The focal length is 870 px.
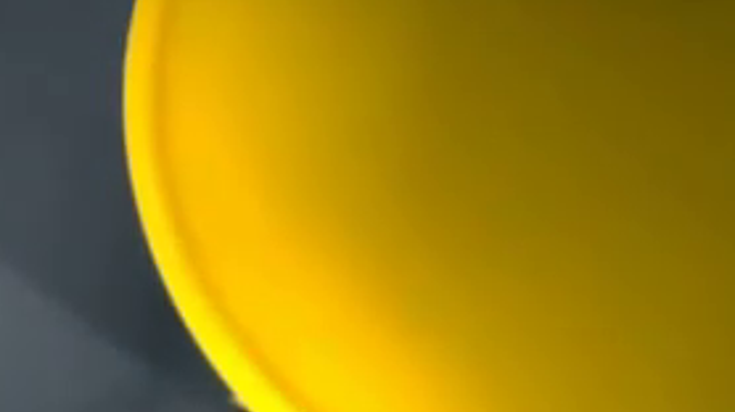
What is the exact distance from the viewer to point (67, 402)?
0.922ft

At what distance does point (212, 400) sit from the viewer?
0.28 meters

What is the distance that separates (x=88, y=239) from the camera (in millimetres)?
313

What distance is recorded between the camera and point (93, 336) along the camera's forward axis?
0.962ft

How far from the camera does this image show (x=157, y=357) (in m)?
0.29
